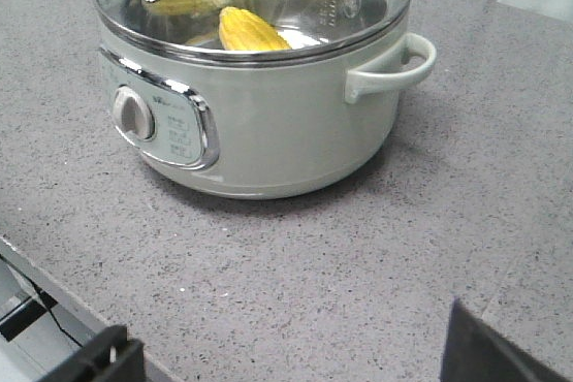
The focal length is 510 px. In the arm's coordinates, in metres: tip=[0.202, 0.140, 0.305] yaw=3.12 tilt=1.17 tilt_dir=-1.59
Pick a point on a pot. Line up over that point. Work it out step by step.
Pot: pixel (232, 124)
Spot straight below the gripper: below the image
Gap right in the image ≈ -0.037 m
Gap up in the image ≈ 0.229 m
Image right, in the arm's axes = (cos(yaw), sin(yaw)) = (cos(3.12), sin(3.12)) = (-1.000, 0.022)
Image up, in the arm's axes = (-sin(yaw), cos(yaw)) = (-0.022, -1.000)
Move = gap right × image right + gap up × image up = -0.037 × (-1.000, 0.022) + 0.229 × (-0.022, -1.000) = (0.032, -0.230) m
Goal = tip + move = (0.202, 0.140) + (0.032, -0.230) = (0.234, -0.090) m
Length of the move = √(0.032² + (-0.230)²) = 0.232 m
Lined up to begin with (within 0.02 m)? 0.232 ≥ 0.02, so no
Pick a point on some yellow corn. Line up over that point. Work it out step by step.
Yellow corn: pixel (246, 31)
Spot straight below the gripper: below the image
Gap right in the image ≈ -0.034 m
Gap up in the image ≈ 0.361 m
Image right, in the arm's axes = (cos(yaw), sin(yaw)) = (cos(3.12), sin(3.12)) = (-1.000, 0.022)
Image up, in the arm's axes = (-sin(yaw), cos(yaw)) = (-0.022, -1.000)
Move = gap right × image right + gap up × image up = -0.034 × (-1.000, 0.022) + 0.361 × (-0.022, -1.000) = (0.026, -0.362) m
Goal = tip + move = (0.202, 0.140) + (0.026, -0.362) = (0.228, -0.222) m
Length of the move = √(0.026² + (-0.362)²) = 0.363 m
Lined up to begin with (within 0.02 m)? 0.363 ≥ 0.02, so no
